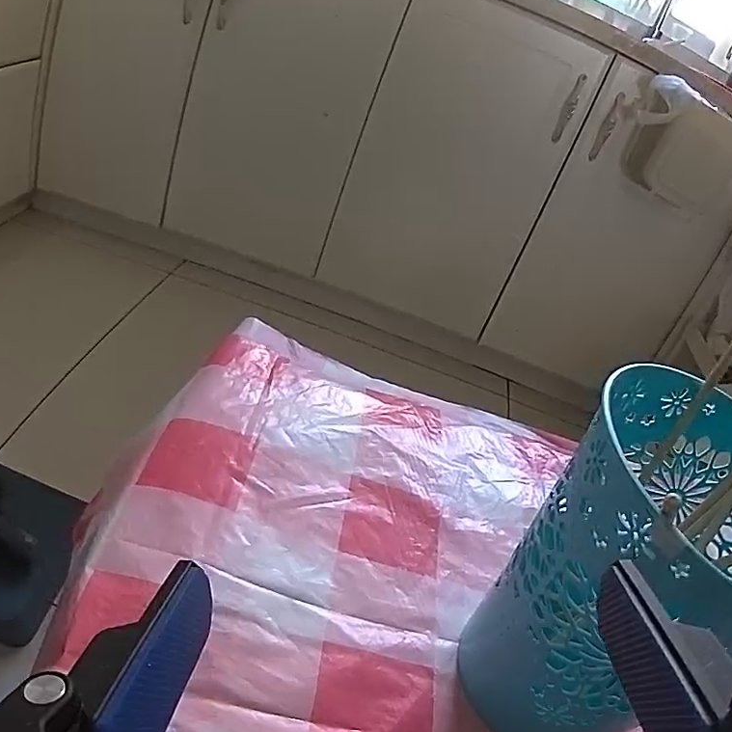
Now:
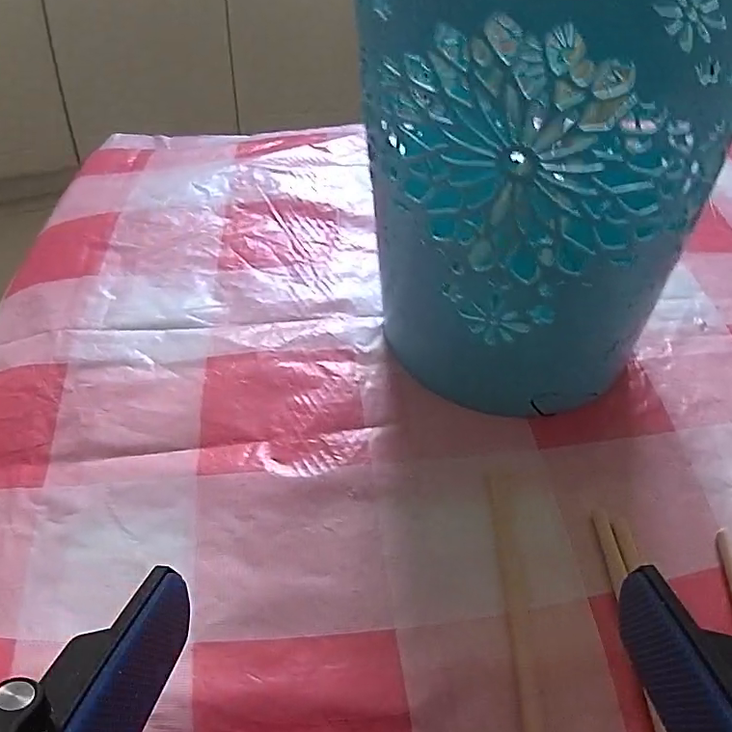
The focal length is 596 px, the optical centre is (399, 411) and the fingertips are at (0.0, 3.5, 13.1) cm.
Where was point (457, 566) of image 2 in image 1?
out of view
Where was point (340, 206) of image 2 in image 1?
[443, 515]
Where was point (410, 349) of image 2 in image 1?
[476, 686]
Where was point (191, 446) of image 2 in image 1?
[303, 718]
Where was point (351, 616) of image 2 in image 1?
out of view
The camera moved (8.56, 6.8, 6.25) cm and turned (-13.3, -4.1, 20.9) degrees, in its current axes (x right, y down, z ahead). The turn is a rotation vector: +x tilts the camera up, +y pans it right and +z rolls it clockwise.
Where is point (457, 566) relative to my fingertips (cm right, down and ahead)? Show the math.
In image 1: out of view, so can't triangulate
Depth: about 17.0 cm
Right of the camera = (x - centre x) * depth / focal length = (457 - 399) * 17.0 / 596 = 1.7 cm
Down from the camera = (y - centre y) * depth / focal length = (566 - 411) * 17.0 / 596 = 4.4 cm
From the fingertips = (right, down, depth) - fingertips = (1.7, 4.4, 17.0) - (0.0, 3.5, 13.1) = (1.7, 0.9, 3.9) cm
Would the fingertips close on that exact spot? no
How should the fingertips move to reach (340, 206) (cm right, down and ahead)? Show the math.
In image 1: (443, 515)
Lens distortion: small
Without the rotation = (443, 515) rotated by (13.3, 4.1, -20.9) degrees = (494, 349)
Parallax in x = 494 - 340 = 154 px
Pixels from centre = 494 - 399 = 95 px
Depth = (focal length * move right - pixels from centre * move ahead) / parallax = (596 * 8.56 - 95 * 6.25) / 154 = (5101.76 - 593.75) / 154 = 4508.01 / 154 = 29.3 cm
Right of the camera: about -3.0 cm
Down from the camera: about -10.5 cm
From the fingertips = (right, down, depth) - fingertips = (-3.0, -10.5, 29.3) - (0.0, 3.5, 13.1) = (-3.0, -14.0, 16.2) cm
Would the fingertips close on that exact spot? no
